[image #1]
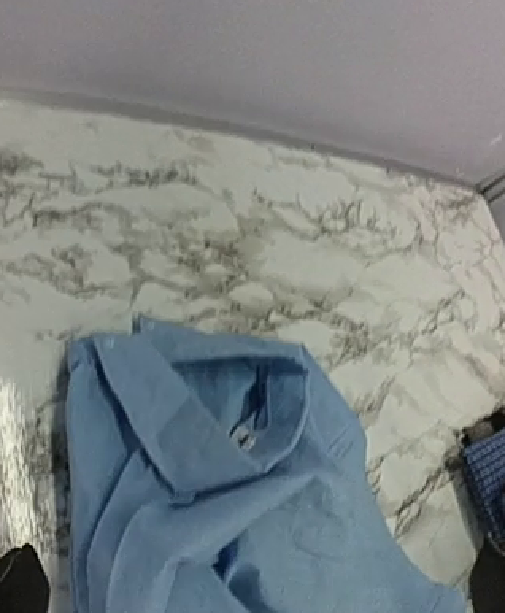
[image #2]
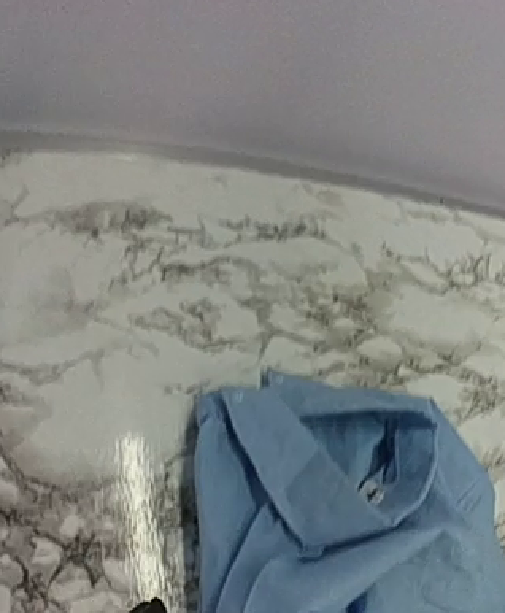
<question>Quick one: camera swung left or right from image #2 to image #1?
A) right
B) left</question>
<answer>A)</answer>
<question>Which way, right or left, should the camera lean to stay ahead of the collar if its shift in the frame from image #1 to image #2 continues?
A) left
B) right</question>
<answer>B)</answer>
